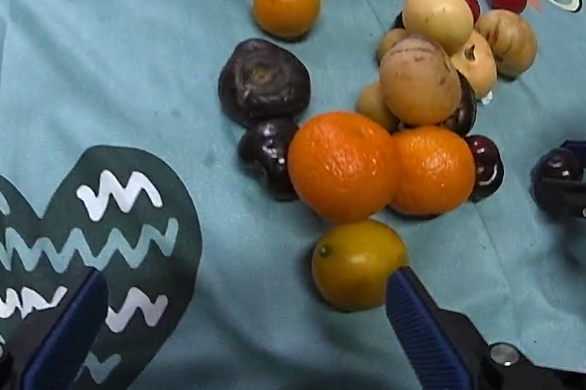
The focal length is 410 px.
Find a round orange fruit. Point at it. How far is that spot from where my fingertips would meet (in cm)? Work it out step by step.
Where the fingertips would meet: at (244, 266), depth ≈ 13.1 cm
Round orange fruit: at (343, 163), depth ≈ 14.1 cm
Forward = object depth − fingertip depth = 14.1 − 13.1 = 1.0 cm
Right of the fingertips ≈ 3.5 cm
Down from the fingertips ≈ -3.4 cm
Distance = √(forward² + right² + down²) = √(1.0² + 3.5² + (-3.4)²) = 5.0 cm
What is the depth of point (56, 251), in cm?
16.5
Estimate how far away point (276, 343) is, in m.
0.157
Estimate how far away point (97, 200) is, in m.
0.178
